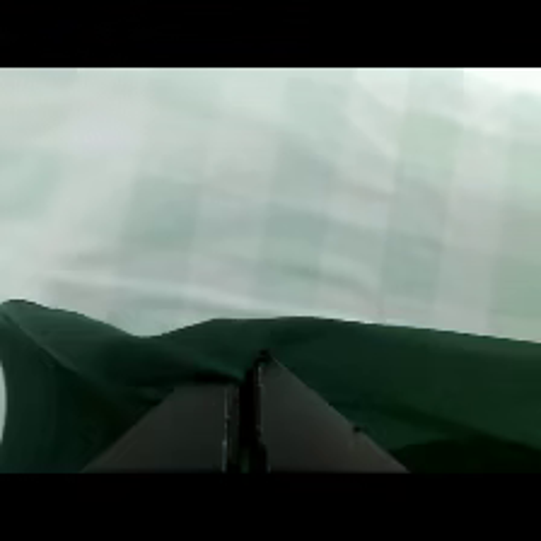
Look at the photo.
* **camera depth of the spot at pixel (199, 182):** 0.324m
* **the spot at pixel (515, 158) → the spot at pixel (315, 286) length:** 0.160m
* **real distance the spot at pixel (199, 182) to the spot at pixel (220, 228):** 0.028m
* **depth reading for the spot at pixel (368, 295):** 0.343m
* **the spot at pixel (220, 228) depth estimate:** 0.325m
